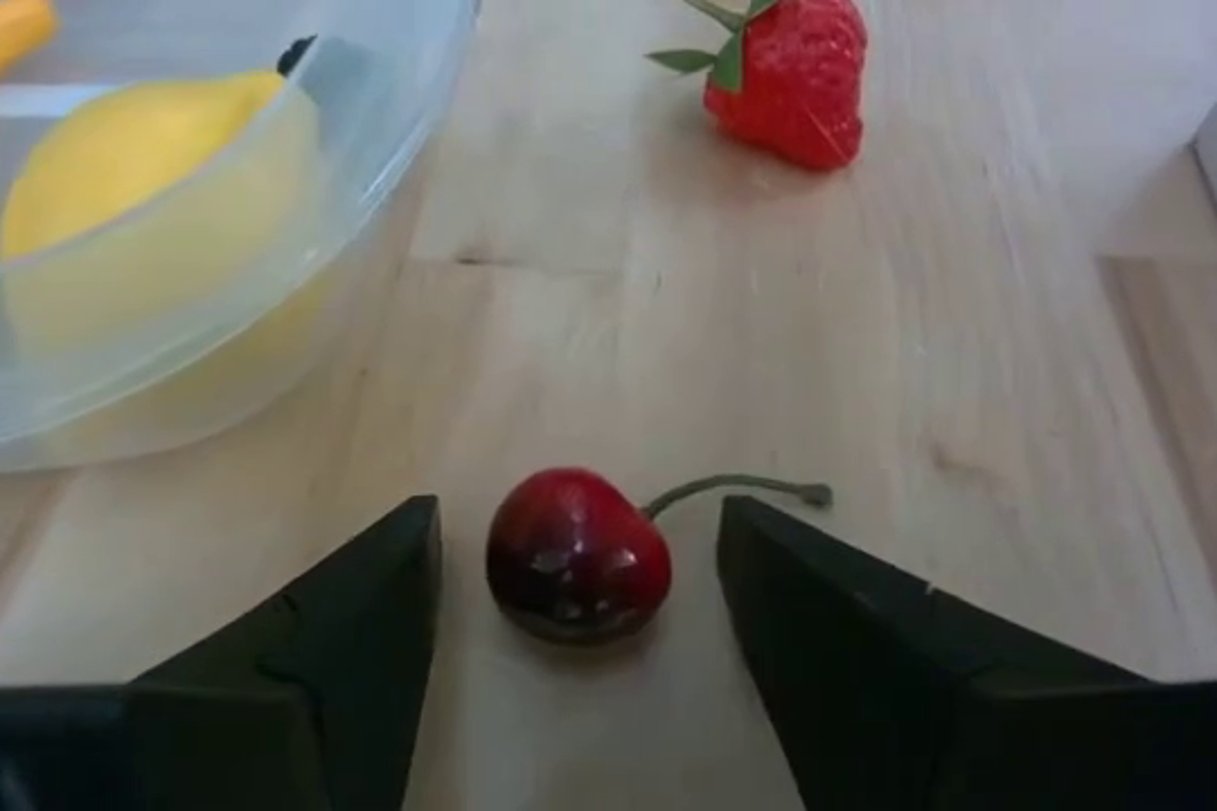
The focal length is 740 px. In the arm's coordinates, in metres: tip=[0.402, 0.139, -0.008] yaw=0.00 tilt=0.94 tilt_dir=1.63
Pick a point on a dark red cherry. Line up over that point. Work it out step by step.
Dark red cherry: at (580, 553)
Spot straight below the gripper: (602, 532)
Gap right in the picture ≈ -0.004 m
Gap up in the picture ≈ -0.008 m
Picture right, in the arm's axes = (cos(yaw), sin(yaw)) = (cos(0.00), sin(0.00)) = (1.000, 0.000)
Picture up, in the arm's axes = (-sin(yaw), cos(yaw)) = (0.000, 1.000)
Move = gap right × picture right + gap up × picture up = -0.004 × (1.000, 0.000) + (-0.008) × (0.000, 1.000) = (-0.004, -0.008) m
New position = tip + move = (0.402, 0.139) + (-0.004, -0.008) = (0.398, 0.131) m
Distance to move = √((-0.004)² + (-0.008)²) = 0.009 m
Lined up already (within 0.02 m)? 0.009 < 0.02, so yes
